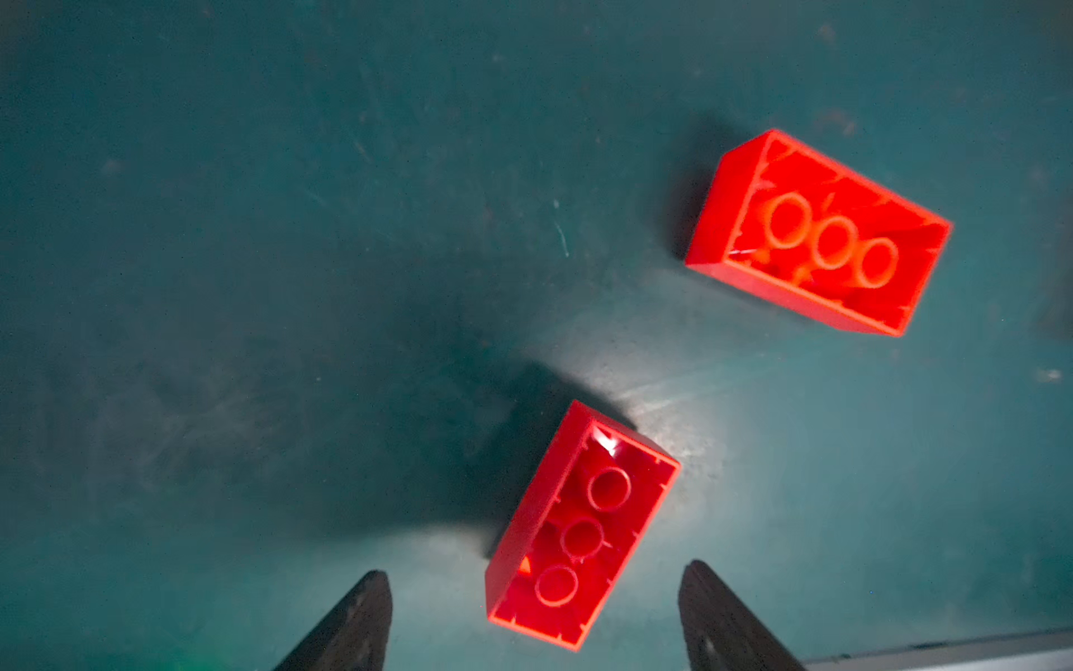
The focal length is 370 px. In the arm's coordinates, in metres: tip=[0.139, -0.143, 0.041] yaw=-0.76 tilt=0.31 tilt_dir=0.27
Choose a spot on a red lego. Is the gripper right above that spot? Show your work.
Red lego: at (817, 241)
Where the gripper would land: (513, 519)
Error right in the image ≈ 0.088 m
Error up in the image ≈ 0.078 m
Image right, in the arm's axes = (cos(yaw), sin(yaw)) = (cos(-0.76), sin(-0.76)) = (0.725, -0.689)
Image up, in the arm's axes = (-sin(yaw), cos(yaw)) = (0.689, 0.725)
Move = error right × image right + error up × image up = 0.088 × (0.725, -0.689) + 0.078 × (0.689, 0.725) = (0.118, -0.004) m
Target = tip + move = (0.139, -0.143) + (0.118, -0.004) = (0.257, -0.147) m
Distance to move = √(0.118² + (-0.004)²) = 0.118 m
Lined up (within 0.02 m)? 0.118 ≥ 0.02, so no
